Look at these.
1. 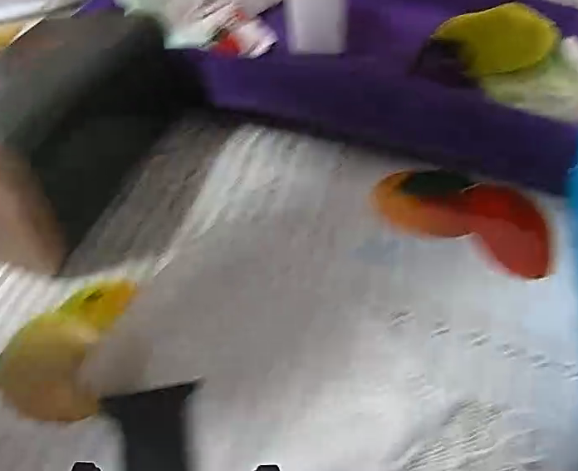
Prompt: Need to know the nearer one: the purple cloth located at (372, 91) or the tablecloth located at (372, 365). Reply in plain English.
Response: Depth-wise, of the purple cloth located at (372, 91) and the tablecloth located at (372, 365), the nearer is the tablecloth.

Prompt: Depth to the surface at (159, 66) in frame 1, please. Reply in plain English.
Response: Looking through the camera, the surface at (159, 66) in frame 1 is about 9 inches away.

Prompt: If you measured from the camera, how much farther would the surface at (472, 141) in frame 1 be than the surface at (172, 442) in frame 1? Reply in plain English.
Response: The distance from the camera to the surface at (472, 141) in frame 1 minus the distance to the surface at (172, 442) in frame 1 comes out to 3 inches.

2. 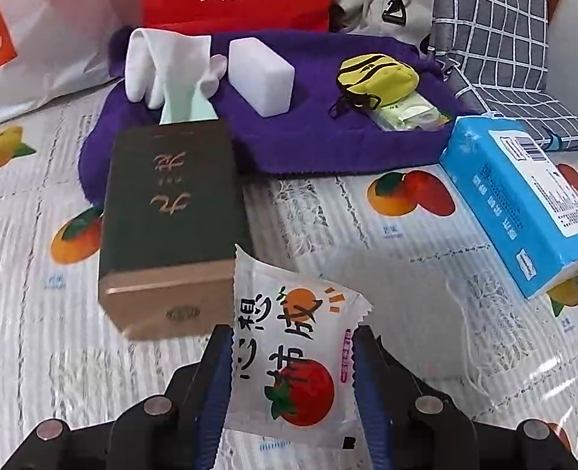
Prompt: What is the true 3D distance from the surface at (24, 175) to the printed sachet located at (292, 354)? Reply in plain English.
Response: The distance separating the surface at (24, 175) and the printed sachet located at (292, 354) is roughly 12 inches.

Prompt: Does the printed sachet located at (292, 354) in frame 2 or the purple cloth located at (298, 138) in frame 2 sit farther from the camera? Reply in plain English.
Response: Out of the printed sachet located at (292, 354) in frame 2 and the purple cloth located at (298, 138) in frame 2, the one further from the camera is the purple cloth.

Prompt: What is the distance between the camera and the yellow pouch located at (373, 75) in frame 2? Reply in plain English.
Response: Seen from the camera, the yellow pouch located at (373, 75) in frame 2 lies at a depth of 13 inches.

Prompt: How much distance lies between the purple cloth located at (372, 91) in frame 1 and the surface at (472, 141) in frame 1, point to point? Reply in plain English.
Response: The estimated distance from the surface at (472, 141) in frame 1 to the purple cloth located at (372, 91) in frame 1 is 2 inches.

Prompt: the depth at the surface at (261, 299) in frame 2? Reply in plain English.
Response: From where the picture was taken, the surface at (261, 299) in frame 2 is about 5 inches away.

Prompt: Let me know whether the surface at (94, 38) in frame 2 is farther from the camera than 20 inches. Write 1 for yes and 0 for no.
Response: 0

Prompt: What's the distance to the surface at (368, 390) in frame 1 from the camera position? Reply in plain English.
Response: Along the camera's viewing axis, the surface at (368, 390) in frame 1 is 6 inches out.

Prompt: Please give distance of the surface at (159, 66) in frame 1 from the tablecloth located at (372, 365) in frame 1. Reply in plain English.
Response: The surface at (159, 66) in frame 1 and the tablecloth located at (372, 365) in frame 1 sit about 6 inches from each other.

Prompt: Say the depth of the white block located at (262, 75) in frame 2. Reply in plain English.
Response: From where the picture was taken, the white block located at (262, 75) in frame 2 is about 12 inches away.

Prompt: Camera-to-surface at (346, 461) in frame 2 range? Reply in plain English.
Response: In camera coordinates, the surface at (346, 461) in frame 2 has a depth of 7 inches.

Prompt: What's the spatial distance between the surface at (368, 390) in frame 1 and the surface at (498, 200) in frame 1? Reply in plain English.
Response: The surface at (368, 390) in frame 1 and the surface at (498, 200) in frame 1 sit about 5 inches from each other.

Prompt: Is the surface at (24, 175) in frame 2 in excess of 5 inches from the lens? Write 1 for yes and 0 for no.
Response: 1

